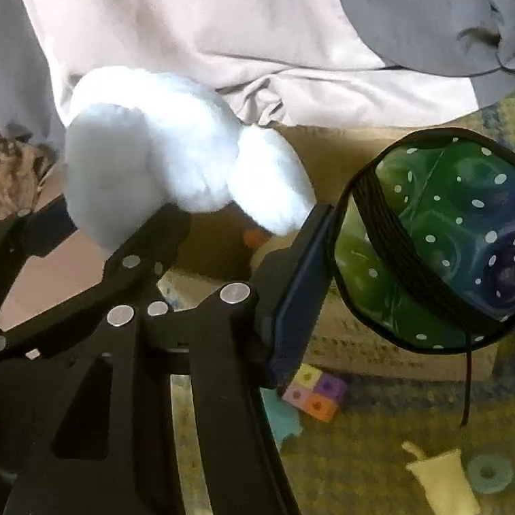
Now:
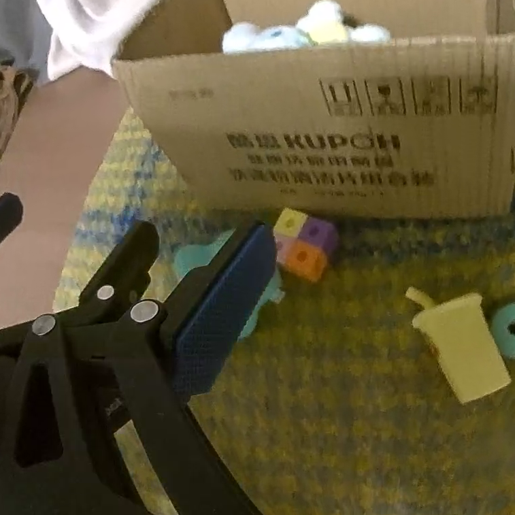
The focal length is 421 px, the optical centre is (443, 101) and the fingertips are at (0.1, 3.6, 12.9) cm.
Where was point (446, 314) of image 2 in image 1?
[433, 465]
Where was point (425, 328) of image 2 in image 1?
[416, 472]
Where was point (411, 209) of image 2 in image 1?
[407, 373]
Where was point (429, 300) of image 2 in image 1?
[421, 451]
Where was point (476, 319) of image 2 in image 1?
[456, 468]
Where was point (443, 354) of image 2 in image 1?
[430, 492]
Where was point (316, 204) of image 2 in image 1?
[329, 363]
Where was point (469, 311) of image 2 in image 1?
[451, 462]
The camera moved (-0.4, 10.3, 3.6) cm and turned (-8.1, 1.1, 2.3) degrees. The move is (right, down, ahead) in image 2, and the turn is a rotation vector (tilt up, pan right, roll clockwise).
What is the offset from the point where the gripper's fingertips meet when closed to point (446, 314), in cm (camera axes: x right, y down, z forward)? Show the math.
In image 1: (433, 465)
Lens distortion: too large to triangulate
Estimated depth ≈ 19.9 cm
Right of the camera ≈ 0.1 cm
Down from the camera ≈ 11.1 cm
From the fingertips = (right, down, depth) − fingertips = (0.1, 11.1, 19.9) − (0.1, 3.6, 12.9) = (0.0, 7.5, 7.0) cm
Would closing now pinch that exact spot? no
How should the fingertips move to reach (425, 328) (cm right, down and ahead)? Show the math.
In image 1: (416, 472)
Lens distortion: too large to triangulate
Estimated depth ≈ 19.9 cm
Right of the camera ≈ -1.0 cm
Down from the camera ≈ 12.0 cm
From the fingertips = (right, down, depth) − fingertips = (-1.0, 12.0, 19.9) − (0.1, 3.6, 12.9) = (-1.1, 8.4, 7.0) cm
Would closing now pinch that exact spot? no
